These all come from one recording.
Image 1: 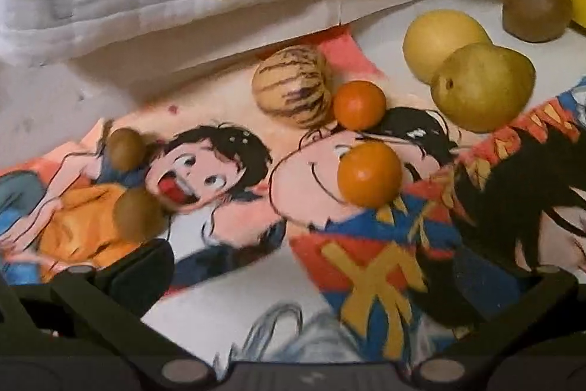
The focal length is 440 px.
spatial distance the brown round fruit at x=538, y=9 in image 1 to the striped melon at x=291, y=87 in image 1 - 235 mm
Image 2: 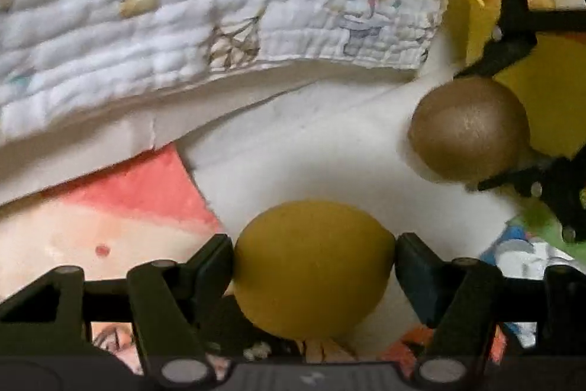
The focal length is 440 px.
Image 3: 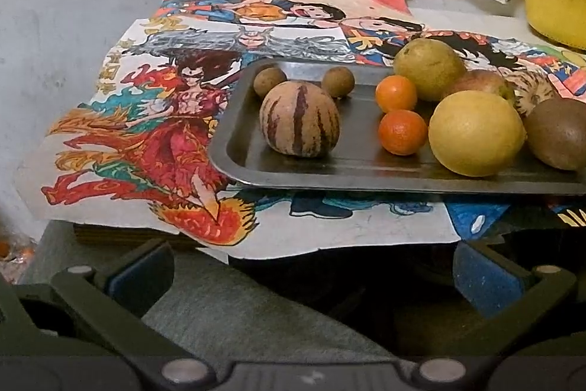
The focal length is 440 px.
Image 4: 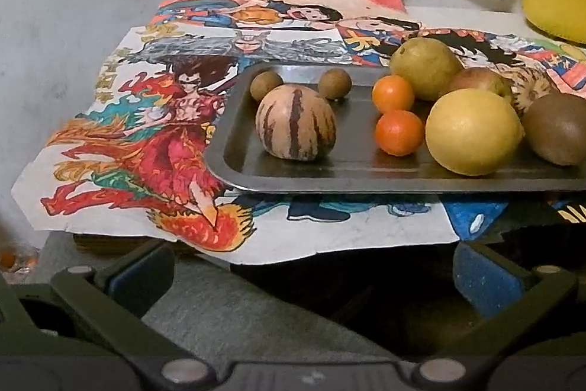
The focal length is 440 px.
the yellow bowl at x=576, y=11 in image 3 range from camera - 536 mm
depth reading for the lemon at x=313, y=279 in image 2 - 139 mm
